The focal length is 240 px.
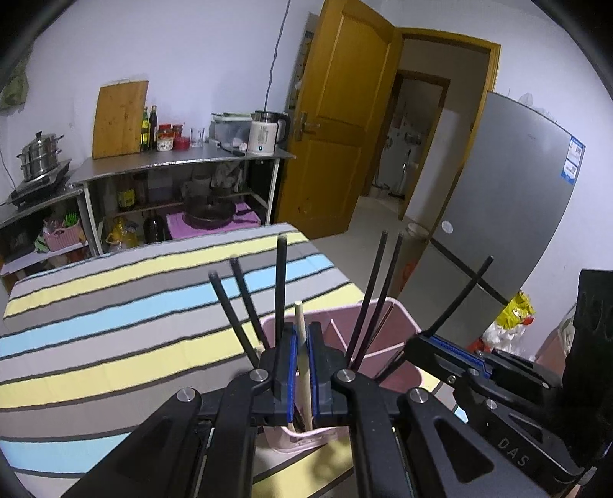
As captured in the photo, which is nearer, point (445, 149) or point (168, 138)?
point (168, 138)

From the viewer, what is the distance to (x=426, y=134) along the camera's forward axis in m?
2.873

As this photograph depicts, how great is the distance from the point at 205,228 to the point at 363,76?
143.7 centimetres

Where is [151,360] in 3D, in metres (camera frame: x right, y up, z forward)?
(-0.203, -0.125, 0.249)

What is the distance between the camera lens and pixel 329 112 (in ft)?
4.125

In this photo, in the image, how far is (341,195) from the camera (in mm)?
1846

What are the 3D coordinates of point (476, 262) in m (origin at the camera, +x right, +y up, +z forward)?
(0.740, 0.018, 0.815)

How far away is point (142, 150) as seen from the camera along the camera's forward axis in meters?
0.980

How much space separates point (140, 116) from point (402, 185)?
375.4 cm

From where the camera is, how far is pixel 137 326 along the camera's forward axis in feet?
0.917

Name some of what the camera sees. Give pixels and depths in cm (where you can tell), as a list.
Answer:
- steel rack (184, 160): 89.1 cm
- pale wooden chopstick (301, 326): 11.4 cm
- wooden door (337, 126): 136.5 cm
- grey fridge (510, 199)
- striped cloth (115, 307): 29.0 cm

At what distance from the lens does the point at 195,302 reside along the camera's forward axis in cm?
34.6

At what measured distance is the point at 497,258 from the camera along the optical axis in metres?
0.726

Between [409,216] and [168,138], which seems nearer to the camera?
[168,138]

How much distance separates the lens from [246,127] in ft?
3.730

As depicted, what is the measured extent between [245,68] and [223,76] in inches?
6.07

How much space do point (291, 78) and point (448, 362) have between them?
71.51 inches

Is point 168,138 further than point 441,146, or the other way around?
point 441,146
